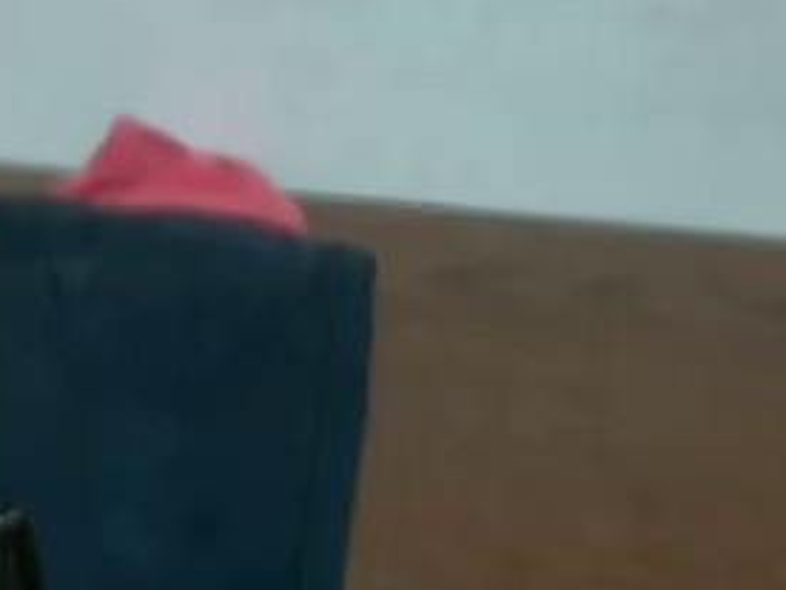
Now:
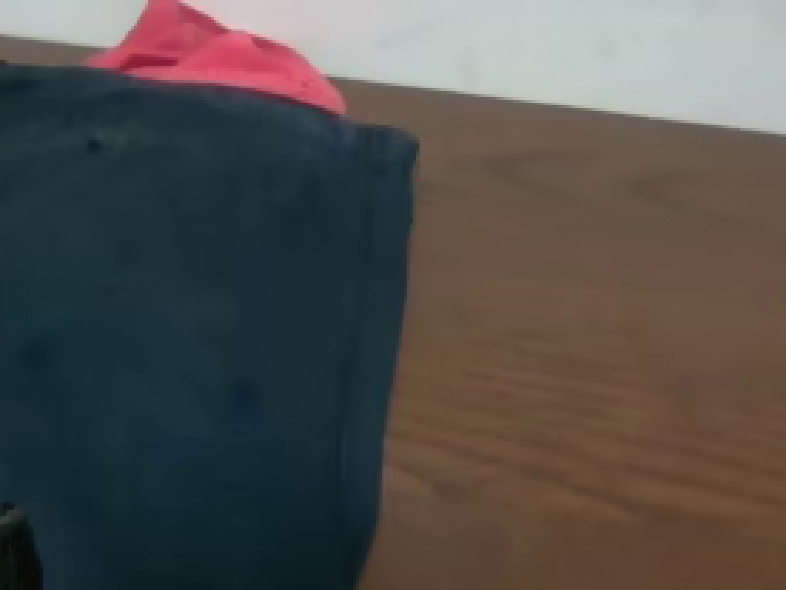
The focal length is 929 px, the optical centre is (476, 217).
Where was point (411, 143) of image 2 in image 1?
[370, 263]
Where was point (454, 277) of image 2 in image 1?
[414, 392]
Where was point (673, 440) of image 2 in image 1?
[632, 549]
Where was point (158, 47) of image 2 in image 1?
[121, 169]
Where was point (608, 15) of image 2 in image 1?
[558, 125]
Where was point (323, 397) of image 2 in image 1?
[283, 523]
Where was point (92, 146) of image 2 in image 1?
[53, 279]
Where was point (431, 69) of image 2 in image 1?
[390, 182]
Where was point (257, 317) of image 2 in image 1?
[217, 445]
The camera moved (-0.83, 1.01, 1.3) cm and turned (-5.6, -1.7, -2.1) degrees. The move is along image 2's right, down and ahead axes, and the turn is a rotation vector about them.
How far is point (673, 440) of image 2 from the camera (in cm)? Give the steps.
In image 1: (632, 549)
Lens distortion: small
With the camera's turn undone = (632, 549) rotated by (5.6, 1.7, 2.1) degrees = (645, 457)
Parallax in x = 645 - 673 = -28 px
Pixels from centre = 645 - 476 = 169 px
Depth = (focal length * move right - pixels from centre * move ahead) / parallax = (929 * (-0.83) - 169 * 1.3) / (-28) = (-771.07 - 219.7) / (-28) = -990.77 / (-28) = 35.4 cm
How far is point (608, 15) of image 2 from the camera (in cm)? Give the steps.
In image 1: (558, 125)
Lens distortion: small
With the camera's turn undone = (558, 125) rotated by (5.6, 1.7, 2.1) degrees = (592, 35)
Parallax in y = 35 - 15 = 20 px
Pixels from centre = 35 - 217 = -182 px
Depth = (focal length * move down - pixels from centre * move ahead) / parallax = (929 * 1.01 - (-182) * 1.3) / 20 = (938.29 - (-236.6)) / 20 = 1174.89 / 20 = 58.7 cm
